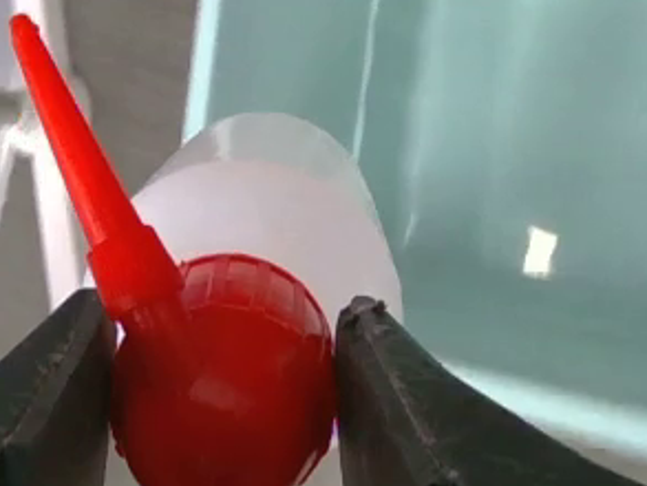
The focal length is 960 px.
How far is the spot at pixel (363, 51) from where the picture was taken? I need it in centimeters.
45.2 cm

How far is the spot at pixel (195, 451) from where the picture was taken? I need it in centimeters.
12.4 cm

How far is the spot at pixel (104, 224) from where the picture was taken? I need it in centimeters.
12.7 cm

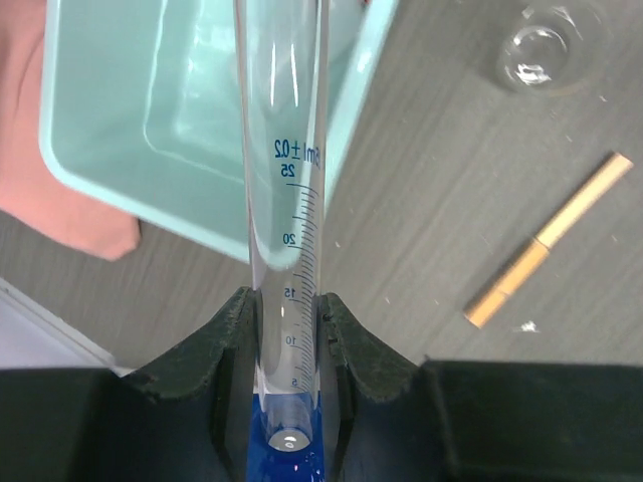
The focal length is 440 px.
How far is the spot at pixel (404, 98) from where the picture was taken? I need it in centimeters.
37.0 cm

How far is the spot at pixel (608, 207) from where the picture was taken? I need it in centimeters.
36.0 cm

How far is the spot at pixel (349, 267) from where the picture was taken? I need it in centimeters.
42.7 cm

